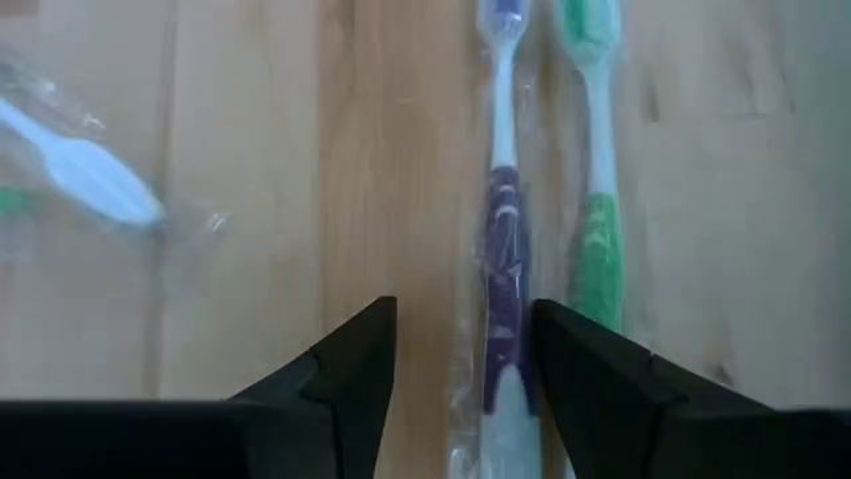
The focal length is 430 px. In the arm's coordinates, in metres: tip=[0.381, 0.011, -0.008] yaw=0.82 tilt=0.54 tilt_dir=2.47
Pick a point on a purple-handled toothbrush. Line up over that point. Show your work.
Purple-handled toothbrush: at (505, 233)
Where the gripper would land: (467, 314)
Error right in the image ~ 0.010 m
Error up in the image ~ 0.020 m
Image right, in the arm's axes = (cos(yaw), sin(yaw)) = (cos(0.82), sin(0.82)) = (0.682, 0.731)
Image up, in the arm's axes = (-sin(yaw), cos(yaw)) = (-0.731, 0.682)
Move = error right * image right + error up * image up = 0.010 * (0.682, 0.731) + 0.020 * (-0.731, 0.682) = (-0.008, 0.021) m
New position = tip + move = (0.381, 0.011) + (-0.008, 0.021) = (0.373, 0.032) m
Length of the move = sqrt((-0.008)**2 + 0.021**2) = 0.022 m
Already lined up (within 0.02 m)? 0.022 >= 0.02, so no
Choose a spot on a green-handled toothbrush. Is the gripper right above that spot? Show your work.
Green-handled toothbrush: at (596, 240)
Where the gripper would land: (467, 314)
Error right in the image ~ 0.032 m
Error up in the image ~ 0.019 m
Image right, in the arm's axes = (cos(yaw), sin(yaw)) = (cos(0.82), sin(0.82)) = (0.682, 0.731)
Image up, in the arm's axes = (-sin(yaw), cos(yaw)) = (-0.731, 0.682)
Move = error right * image right + error up * image up = 0.032 * (0.682, 0.731) + 0.019 * (-0.731, 0.682) = (0.008, 0.036) m
New position = tip + move = (0.381, 0.011) + (0.008, 0.036) = (0.389, 0.047) m
Length of the move = sqrt(0.008**2 + 0.036**2) = 0.037 m
Lined up (within 0.02 m)? 0.037 >= 0.02, so no
